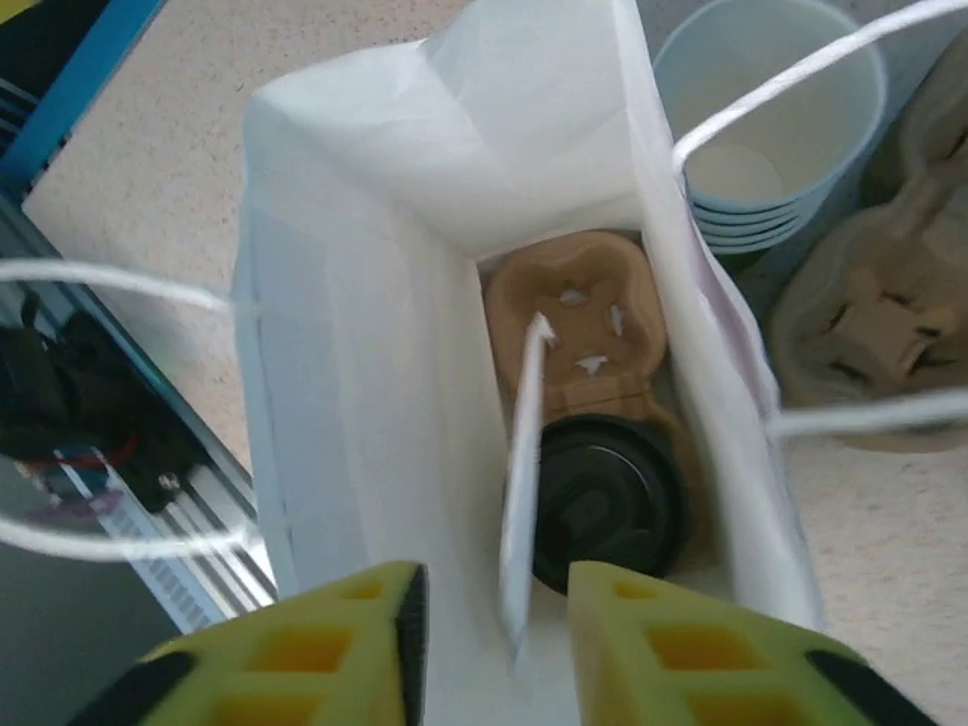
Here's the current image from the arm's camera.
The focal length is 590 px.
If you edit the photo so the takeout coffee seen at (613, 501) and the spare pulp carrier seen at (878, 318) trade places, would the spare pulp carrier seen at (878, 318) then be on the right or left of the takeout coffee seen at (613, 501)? Left
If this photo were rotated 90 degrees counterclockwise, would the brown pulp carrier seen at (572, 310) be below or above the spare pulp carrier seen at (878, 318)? Below
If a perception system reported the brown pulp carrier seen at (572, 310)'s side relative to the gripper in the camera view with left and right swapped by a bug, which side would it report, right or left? Left
